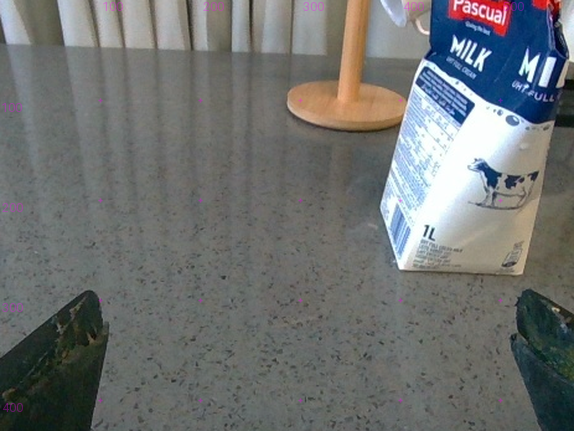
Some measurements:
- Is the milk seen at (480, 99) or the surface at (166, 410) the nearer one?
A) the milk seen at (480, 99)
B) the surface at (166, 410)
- B) the surface at (166, 410)
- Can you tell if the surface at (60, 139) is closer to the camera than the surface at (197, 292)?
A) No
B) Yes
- A) No
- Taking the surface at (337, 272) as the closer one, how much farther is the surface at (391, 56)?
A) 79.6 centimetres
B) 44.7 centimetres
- B) 44.7 centimetres
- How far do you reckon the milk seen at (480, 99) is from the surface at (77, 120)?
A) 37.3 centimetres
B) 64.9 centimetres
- A) 37.3 centimetres
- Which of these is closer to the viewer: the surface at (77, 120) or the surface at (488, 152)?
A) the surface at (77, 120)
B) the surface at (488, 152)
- B) the surface at (488, 152)
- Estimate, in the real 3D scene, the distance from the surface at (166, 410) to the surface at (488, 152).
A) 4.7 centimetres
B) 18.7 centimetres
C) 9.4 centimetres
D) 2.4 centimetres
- B) 18.7 centimetres
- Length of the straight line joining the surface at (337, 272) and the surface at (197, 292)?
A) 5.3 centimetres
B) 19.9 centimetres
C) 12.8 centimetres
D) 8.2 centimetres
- D) 8.2 centimetres
